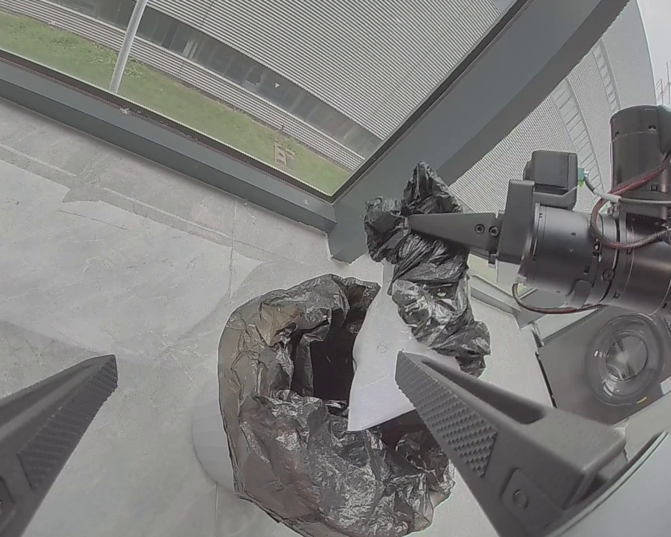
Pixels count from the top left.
pixel (414,81) depth beyond pixel (179,233) = 8.3 cm
pixel (496,28) depth beyond pixel (114,28) = 15.8 cm
camera range to pixel (340,81) = 51.9 cm
pixel (188,214) distance from lens = 49.9 cm
real distance pixel (114,28) to pixel (340,81) = 45.1 cm
range pixel (179,233) to pixel (414,81) = 56.3 cm
Euclidean pixel (188,214)–pixel (496,28) = 73.4 cm
